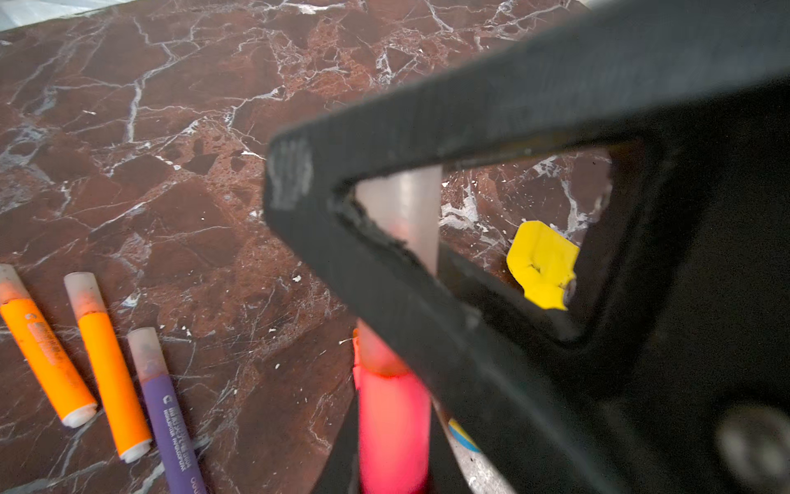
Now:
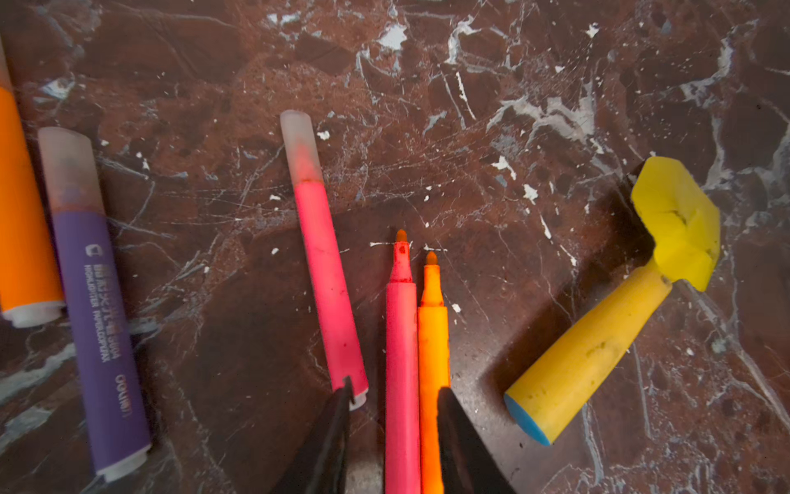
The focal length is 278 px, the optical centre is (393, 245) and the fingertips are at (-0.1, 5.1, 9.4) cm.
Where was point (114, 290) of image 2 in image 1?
[181, 422]
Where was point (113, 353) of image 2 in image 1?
[187, 464]
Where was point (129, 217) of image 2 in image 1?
[183, 370]
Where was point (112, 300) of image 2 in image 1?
[181, 429]
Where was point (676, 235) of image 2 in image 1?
[535, 281]
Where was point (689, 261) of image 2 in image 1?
[551, 295]
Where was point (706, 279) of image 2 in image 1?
[562, 303]
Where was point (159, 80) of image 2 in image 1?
[190, 276]
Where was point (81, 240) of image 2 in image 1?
[159, 395]
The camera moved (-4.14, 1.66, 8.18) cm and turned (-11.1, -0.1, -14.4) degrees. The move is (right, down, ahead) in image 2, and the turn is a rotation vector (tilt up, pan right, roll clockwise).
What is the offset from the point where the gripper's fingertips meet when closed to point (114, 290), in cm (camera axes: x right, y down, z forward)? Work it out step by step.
Match in image 1: (181, 422)
Lens distortion: small
Without the rotation = (181, 422) rotated by (11.1, 0.1, 14.4) degrees = (170, 303)
Disparity in x = 170 − 114 = 56 px
Pixels from centre = 170 − 393 = -223 px
Depth = (focal length × move right − pixels from centre × move ahead) ÷ disparity = (278 × (-4.14) − (-223) × 8.18) ÷ 56 = (-1150.92 − (-1824.14)) ÷ 56 = 673.22 ÷ 56 = 12.0 cm
Right of the camera ≈ -12.1 cm
Down from the camera ≈ 1.8 cm
Offset = (right, down, depth) − fingertips = (-12.1, 1.8, 12.0) − (-0.1, 5.1, 9.4) = (-12.0, -3.3, 2.6) cm
Between the fingers? no
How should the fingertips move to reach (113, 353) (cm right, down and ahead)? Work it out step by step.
Match in image 1: (187, 464)
Lens distortion: small
Without the rotation = (187, 464) rotated by (11.1, 0.1, 14.4) degrees = (172, 338)
Disparity in x = 172 − 113 = 59 px
Pixels from centre = 172 − 393 = -221 px
Depth = (focal length × move right − pixels from centre × move ahead) ÷ disparity = (278 × (-4.14) − (-221) × 8.18) ÷ 59 = (-1150.92 − (-1807.78)) ÷ 59 = 656.86 ÷ 59 = 11.1 cm
Right of the camera ≈ -11.2 cm
Down from the camera ≈ 4.1 cm
Offset = (right, down, depth) − fingertips = (-11.2, 4.1, 11.1) − (-0.1, 5.1, 9.4) = (-11.1, -1.0, 1.7) cm
Between the fingers? no
